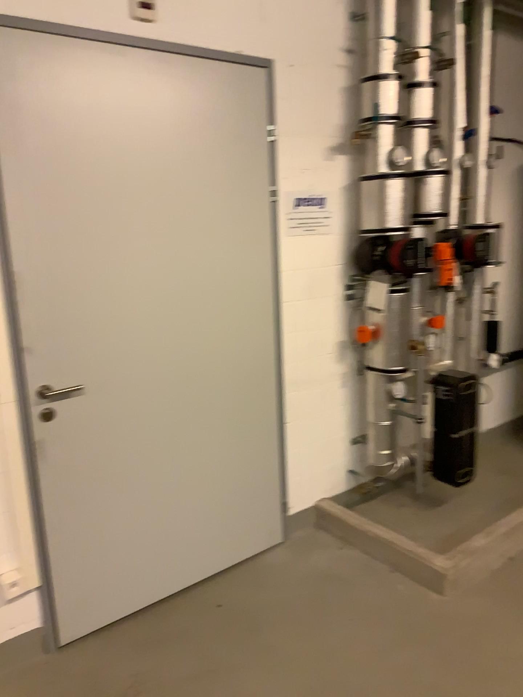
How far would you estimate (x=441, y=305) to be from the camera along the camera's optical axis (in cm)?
336

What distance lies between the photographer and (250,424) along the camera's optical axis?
2.69 meters

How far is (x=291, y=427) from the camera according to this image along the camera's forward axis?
2.87 m

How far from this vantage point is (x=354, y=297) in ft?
9.91

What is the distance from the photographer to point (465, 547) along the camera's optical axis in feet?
8.44

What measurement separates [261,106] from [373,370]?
4.44 ft

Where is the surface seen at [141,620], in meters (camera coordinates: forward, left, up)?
(2.37, 0.48, -1.14)

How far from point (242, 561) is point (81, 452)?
3.36 ft

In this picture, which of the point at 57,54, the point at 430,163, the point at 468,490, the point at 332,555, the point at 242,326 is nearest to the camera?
the point at 57,54

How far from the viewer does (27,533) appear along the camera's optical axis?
210 centimetres

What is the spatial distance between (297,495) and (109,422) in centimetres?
117

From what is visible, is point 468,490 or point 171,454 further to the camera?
point 468,490

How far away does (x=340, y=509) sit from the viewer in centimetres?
295

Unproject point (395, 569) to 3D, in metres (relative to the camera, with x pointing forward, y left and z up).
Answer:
(2.62, -0.61, -1.03)

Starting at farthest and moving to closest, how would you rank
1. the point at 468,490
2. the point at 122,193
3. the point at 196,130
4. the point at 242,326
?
the point at 468,490 > the point at 242,326 > the point at 196,130 > the point at 122,193

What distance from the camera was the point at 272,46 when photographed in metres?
2.50

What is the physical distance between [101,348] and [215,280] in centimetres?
57

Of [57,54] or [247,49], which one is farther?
[247,49]

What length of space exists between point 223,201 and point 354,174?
2.69 ft

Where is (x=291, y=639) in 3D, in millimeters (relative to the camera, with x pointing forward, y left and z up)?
(2225, -119, -1147)

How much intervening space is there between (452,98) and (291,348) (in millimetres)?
1565

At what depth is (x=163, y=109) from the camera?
2.21 metres

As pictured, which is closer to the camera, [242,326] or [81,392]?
[81,392]
